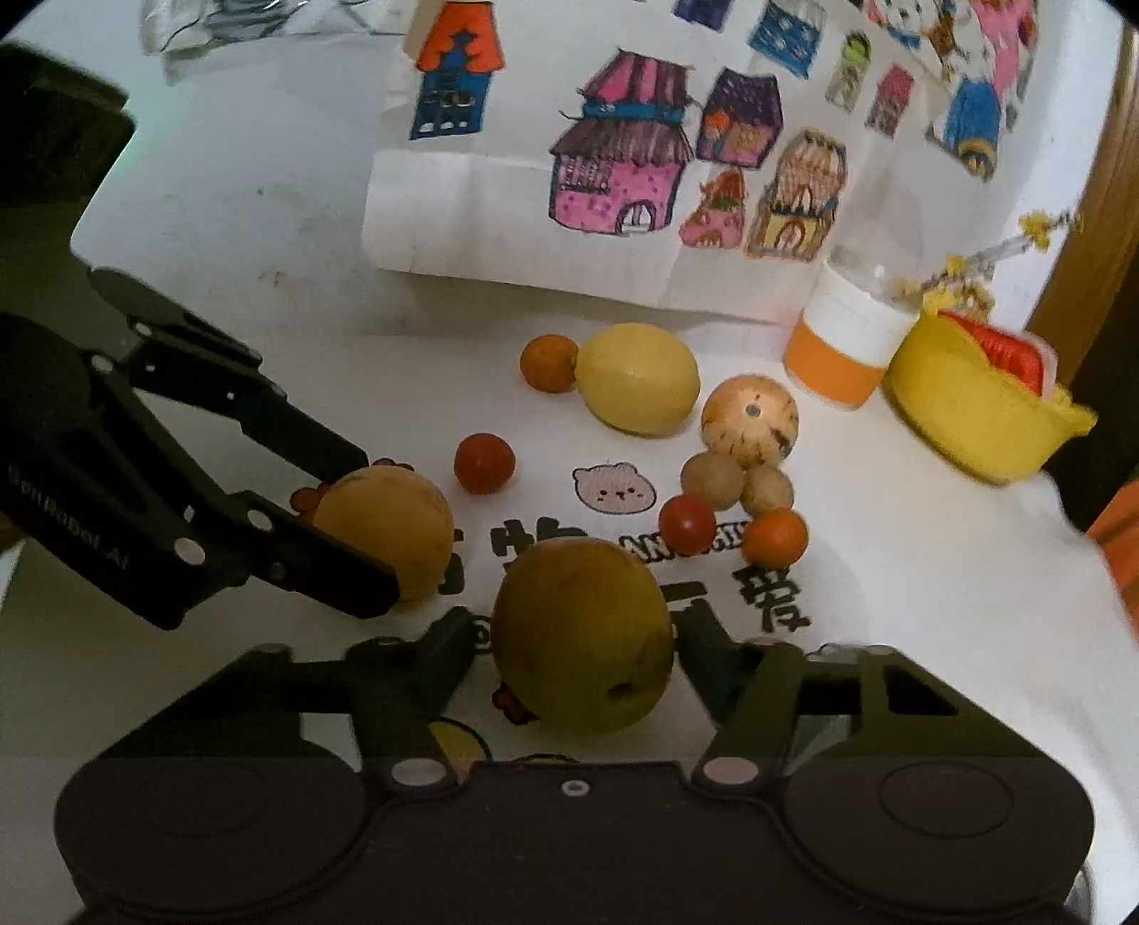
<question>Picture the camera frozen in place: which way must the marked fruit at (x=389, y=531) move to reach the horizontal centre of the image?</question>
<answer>Right.</answer>
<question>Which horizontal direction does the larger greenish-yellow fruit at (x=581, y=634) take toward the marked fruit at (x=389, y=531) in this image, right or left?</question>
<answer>Left.</answer>
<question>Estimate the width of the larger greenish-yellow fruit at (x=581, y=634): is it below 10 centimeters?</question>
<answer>Yes.</answer>
